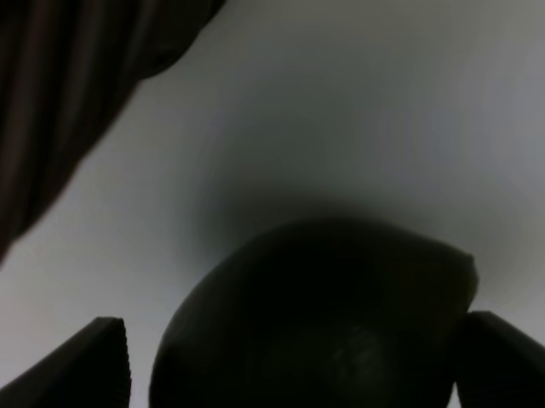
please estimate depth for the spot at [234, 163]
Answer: Approximately 14.3 centimetres.
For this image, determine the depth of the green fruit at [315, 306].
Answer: About 9.7 centimetres.
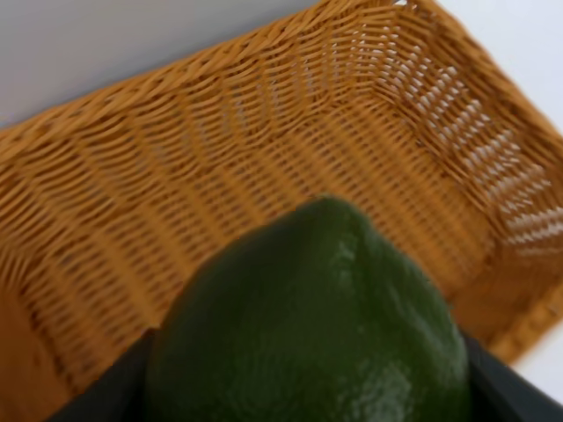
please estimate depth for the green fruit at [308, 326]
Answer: Approximately 7.8 centimetres.
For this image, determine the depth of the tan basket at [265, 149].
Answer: About 32.3 centimetres.
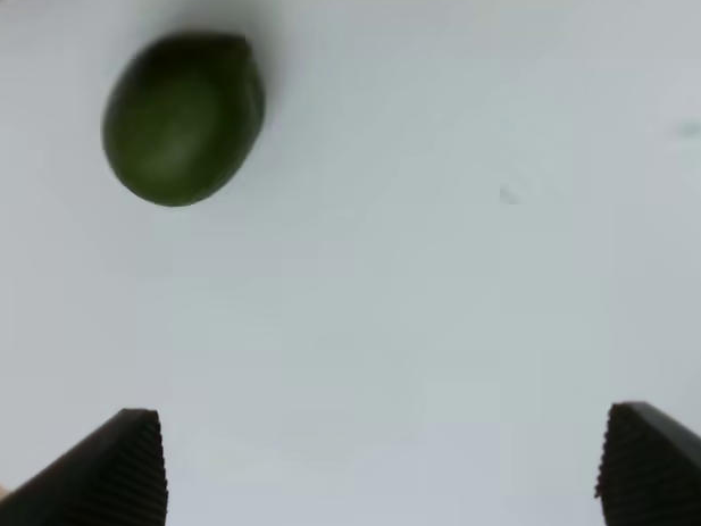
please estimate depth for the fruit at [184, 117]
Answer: Approximately 23.9 centimetres.
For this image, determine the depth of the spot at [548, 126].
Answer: About 28.6 centimetres.
